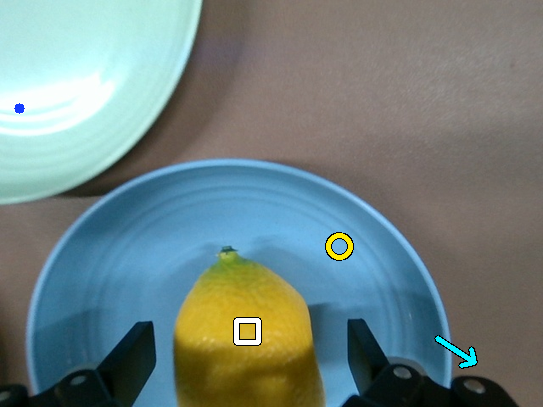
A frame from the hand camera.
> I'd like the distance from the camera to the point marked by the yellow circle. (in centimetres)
Looks like 15.4 cm.
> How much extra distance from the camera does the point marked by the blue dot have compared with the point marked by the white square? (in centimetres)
Estimated 3.3 cm.
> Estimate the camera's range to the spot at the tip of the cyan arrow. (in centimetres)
The depth is 16.7 cm.
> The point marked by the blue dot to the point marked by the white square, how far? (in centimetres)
Around 14.6 cm, point to point.
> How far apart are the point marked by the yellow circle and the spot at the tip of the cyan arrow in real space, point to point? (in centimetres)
~9.6 cm
